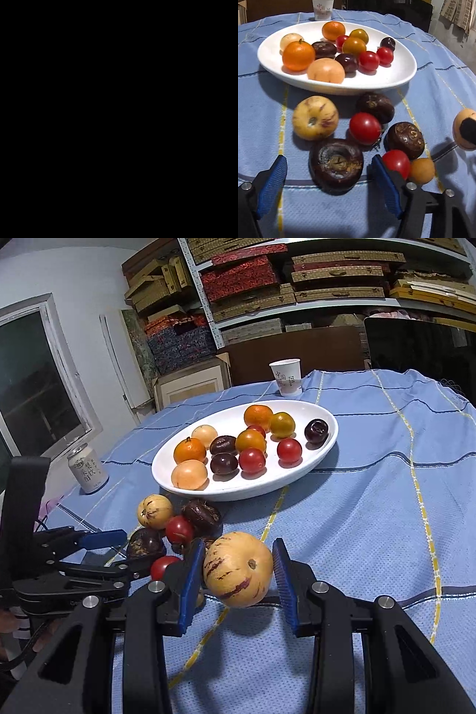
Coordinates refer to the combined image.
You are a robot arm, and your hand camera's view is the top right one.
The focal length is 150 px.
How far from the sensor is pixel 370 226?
95mm

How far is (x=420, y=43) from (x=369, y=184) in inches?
16.24

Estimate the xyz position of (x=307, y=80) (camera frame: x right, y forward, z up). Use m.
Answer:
(-0.044, 0.125, 0.036)

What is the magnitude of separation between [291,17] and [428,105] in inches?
20.93

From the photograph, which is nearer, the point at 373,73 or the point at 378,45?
the point at 373,73

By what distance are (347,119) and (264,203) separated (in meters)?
0.117

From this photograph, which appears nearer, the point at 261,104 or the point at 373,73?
the point at 261,104

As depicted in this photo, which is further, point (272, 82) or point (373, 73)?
point (373, 73)

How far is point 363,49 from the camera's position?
0.201 metres

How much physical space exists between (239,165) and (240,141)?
0.092 feet

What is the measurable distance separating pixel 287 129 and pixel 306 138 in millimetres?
36

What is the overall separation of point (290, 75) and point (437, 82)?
25.2cm

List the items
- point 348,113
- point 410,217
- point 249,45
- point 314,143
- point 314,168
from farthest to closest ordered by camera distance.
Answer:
point 249,45
point 348,113
point 314,143
point 314,168
point 410,217

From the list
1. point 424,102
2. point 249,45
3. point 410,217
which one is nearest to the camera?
point 410,217

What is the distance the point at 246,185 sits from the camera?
59 mm

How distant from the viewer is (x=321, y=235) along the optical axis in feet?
0.276

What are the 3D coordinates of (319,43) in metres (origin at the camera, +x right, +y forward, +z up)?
(-0.054, 0.200, 0.119)

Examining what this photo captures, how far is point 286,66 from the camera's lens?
0.163m

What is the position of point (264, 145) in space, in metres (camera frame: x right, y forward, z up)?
(-0.088, 0.118, -0.027)

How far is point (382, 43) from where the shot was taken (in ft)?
0.807

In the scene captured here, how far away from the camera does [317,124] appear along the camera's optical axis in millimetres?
112

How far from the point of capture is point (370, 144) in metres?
0.132

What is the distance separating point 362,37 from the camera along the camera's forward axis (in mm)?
239
